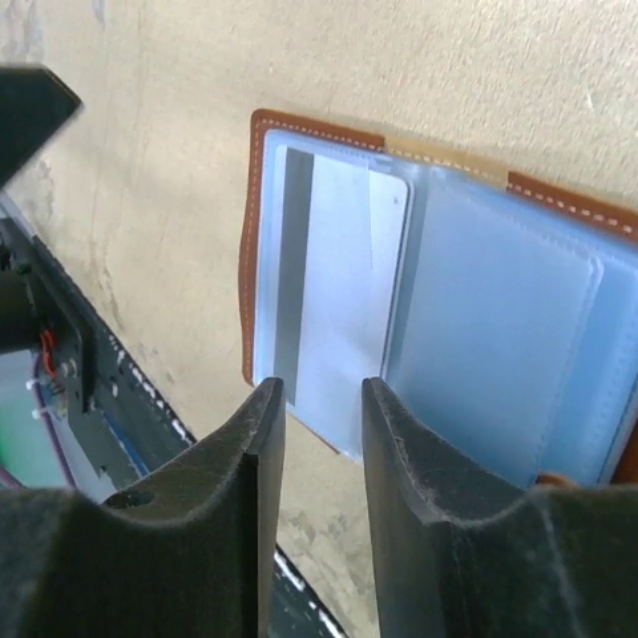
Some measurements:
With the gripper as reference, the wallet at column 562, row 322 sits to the right.
